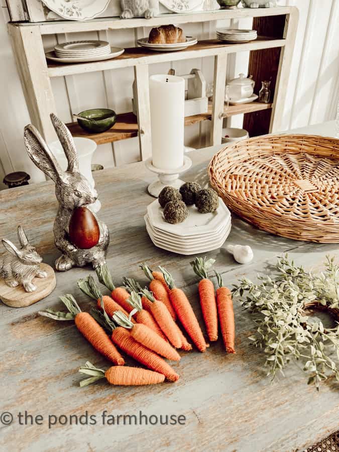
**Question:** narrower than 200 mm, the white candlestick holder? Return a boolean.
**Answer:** True

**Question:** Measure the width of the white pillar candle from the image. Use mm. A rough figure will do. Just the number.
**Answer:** 67

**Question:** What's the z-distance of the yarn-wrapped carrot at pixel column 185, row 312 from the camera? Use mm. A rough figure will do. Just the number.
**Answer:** 827

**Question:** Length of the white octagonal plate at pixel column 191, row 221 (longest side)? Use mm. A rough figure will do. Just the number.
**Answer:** 152

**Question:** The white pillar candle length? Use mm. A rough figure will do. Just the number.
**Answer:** 195

